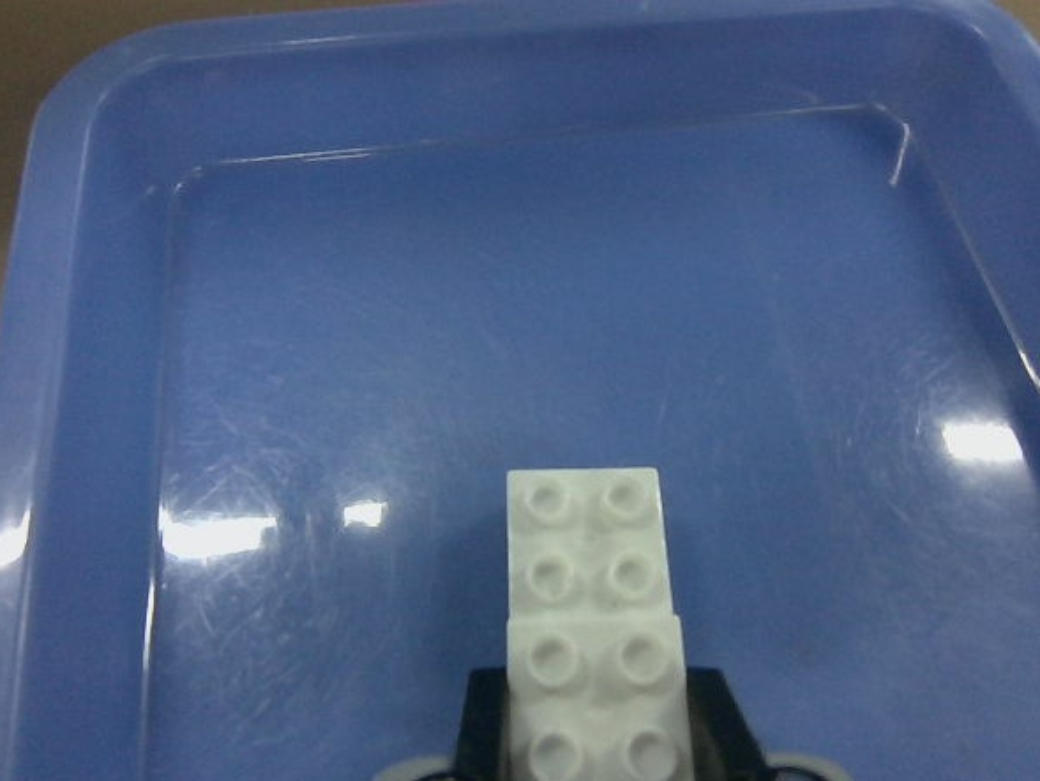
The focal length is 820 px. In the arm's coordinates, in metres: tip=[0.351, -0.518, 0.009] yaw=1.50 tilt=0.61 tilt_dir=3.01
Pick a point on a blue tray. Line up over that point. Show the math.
Blue tray: at (318, 352)
Where the gripper would land: (597, 725)
Gap right in the image ≈ -0.067 m
Gap up in the image ≈ 0.092 m
Image right, in the arm's axes = (cos(yaw), sin(yaw)) = (cos(1.50), sin(1.50)) = (0.071, 0.997)
Image up, in the arm's axes = (-sin(yaw), cos(yaw)) = (-0.997, 0.071)
Move = gap right × image right + gap up × image up = -0.067 × (0.071, 0.997) + 0.092 × (-0.997, 0.071) = (-0.096, -0.060) m
Goal = tip + move = (0.351, -0.518) + (-0.096, -0.060) = (0.255, -0.578) m
Distance to move = √((-0.096)² + (-0.060)²) = 0.113 m
Lined up already (within 0.02 m)? 0.113 ≥ 0.02, so no
